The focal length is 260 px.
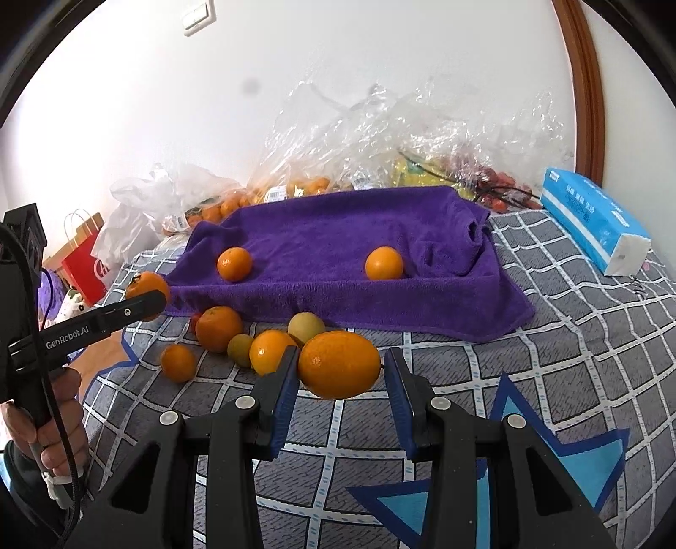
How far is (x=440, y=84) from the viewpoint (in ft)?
0.771

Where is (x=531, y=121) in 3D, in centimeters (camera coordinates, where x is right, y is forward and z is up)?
(31.7, 28.4, 28.0)

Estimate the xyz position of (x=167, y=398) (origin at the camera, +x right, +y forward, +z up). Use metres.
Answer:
(-0.141, 0.160, -0.088)

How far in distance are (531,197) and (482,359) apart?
0.309m

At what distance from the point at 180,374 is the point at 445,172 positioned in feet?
1.318

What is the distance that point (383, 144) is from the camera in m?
0.363

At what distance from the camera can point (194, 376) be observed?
178 mm

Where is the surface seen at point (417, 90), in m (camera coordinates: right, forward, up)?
(0.098, 0.258, 0.258)

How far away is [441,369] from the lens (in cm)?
14.8

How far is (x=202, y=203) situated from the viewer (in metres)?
0.426

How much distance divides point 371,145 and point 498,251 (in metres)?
0.265

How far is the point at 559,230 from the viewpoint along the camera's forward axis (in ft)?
0.725

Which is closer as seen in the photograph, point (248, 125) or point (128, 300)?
point (128, 300)

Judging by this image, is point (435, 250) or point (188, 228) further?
point (188, 228)

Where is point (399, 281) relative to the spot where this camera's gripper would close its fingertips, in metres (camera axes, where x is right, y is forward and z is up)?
(0.037, 0.044, 0.041)

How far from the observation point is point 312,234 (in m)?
0.329

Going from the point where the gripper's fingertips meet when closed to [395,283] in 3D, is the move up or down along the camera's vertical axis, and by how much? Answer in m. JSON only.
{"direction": "up", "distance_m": 0.040}

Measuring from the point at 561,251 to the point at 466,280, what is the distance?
0.507 ft

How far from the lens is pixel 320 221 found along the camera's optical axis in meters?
0.356

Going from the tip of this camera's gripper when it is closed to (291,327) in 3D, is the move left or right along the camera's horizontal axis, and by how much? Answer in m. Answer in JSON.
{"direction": "left", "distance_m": 0.038}

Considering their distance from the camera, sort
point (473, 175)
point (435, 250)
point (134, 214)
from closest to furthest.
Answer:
point (435, 250) → point (473, 175) → point (134, 214)

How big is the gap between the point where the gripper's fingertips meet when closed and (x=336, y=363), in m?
0.027

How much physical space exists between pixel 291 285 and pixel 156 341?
0.170 meters

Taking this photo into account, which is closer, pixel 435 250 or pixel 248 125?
pixel 435 250

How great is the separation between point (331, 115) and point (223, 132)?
253 mm

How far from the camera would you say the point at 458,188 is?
328 millimetres

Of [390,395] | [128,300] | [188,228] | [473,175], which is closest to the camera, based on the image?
[390,395]
